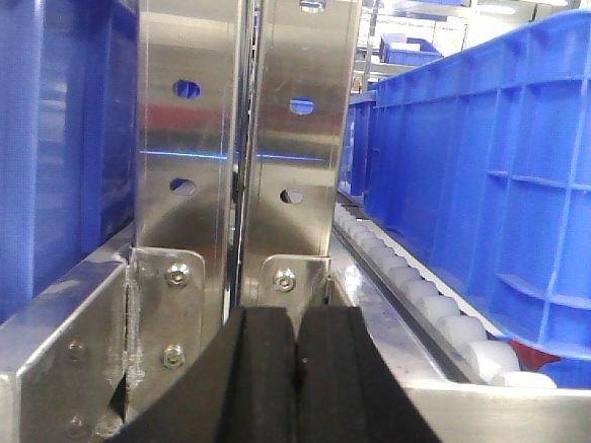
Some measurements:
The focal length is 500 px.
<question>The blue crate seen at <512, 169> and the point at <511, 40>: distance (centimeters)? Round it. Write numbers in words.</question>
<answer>Seven centimetres.</answer>
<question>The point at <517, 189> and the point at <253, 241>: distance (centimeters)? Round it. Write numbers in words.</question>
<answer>Fourteen centimetres.</answer>
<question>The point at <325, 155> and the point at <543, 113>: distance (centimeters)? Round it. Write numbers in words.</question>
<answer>Eleven centimetres.</answer>
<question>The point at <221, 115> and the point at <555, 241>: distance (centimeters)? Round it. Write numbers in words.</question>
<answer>Seventeen centimetres.</answer>
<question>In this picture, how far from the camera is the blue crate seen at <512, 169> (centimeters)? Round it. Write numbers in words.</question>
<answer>Twenty-seven centimetres.</answer>
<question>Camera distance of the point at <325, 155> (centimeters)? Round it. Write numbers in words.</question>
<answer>Twenty-six centimetres.</answer>
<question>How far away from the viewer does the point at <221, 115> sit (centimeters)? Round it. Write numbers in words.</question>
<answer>Twenty-four centimetres.</answer>
